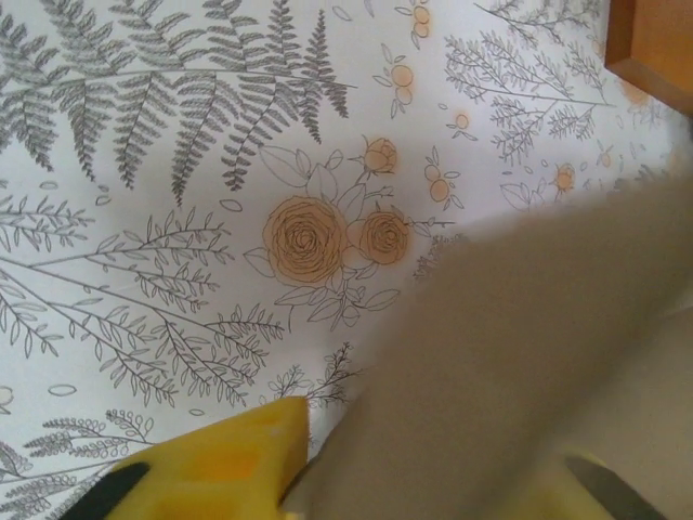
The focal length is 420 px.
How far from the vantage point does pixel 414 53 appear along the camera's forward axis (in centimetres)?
21.7

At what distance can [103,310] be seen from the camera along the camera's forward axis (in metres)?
0.153

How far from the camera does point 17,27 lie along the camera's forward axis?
0.465 ft

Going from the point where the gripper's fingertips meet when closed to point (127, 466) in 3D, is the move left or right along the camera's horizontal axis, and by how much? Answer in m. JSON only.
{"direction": "left", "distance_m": 0.036}

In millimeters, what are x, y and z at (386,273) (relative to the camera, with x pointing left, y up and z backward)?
(-18, -6, -209)

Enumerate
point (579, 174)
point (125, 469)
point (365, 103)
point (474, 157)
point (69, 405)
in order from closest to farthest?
point (125, 469)
point (69, 405)
point (365, 103)
point (474, 157)
point (579, 174)

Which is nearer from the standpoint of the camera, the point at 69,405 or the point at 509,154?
the point at 69,405

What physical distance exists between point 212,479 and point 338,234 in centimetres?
14.3

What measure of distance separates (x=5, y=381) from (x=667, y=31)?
428 millimetres

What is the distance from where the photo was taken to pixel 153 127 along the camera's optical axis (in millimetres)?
161

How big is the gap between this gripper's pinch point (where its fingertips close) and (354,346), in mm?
107

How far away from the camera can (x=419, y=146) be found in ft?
0.717

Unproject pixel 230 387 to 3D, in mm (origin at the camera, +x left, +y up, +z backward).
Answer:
(50, -52, -174)

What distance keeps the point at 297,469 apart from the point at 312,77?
0.547 feet

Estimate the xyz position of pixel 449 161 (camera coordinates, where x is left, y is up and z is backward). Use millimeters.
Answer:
(-54, 53, -228)

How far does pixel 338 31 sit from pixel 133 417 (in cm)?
18.8

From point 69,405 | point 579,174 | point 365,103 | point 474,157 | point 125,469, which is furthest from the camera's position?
point 579,174

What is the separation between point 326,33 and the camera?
19.5 centimetres

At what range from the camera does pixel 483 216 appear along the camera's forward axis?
0.239m

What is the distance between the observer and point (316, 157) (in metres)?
0.192

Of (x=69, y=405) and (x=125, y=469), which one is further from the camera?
(x=69, y=405)

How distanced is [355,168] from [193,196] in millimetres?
76

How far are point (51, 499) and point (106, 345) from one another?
55mm

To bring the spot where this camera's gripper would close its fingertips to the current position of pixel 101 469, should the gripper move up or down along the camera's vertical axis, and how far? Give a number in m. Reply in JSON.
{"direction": "down", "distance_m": 0.042}

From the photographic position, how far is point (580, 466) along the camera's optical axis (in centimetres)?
6.1

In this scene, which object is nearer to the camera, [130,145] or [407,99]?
[130,145]

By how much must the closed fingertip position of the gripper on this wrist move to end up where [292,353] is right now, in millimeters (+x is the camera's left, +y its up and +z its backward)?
(27, -7, -93)
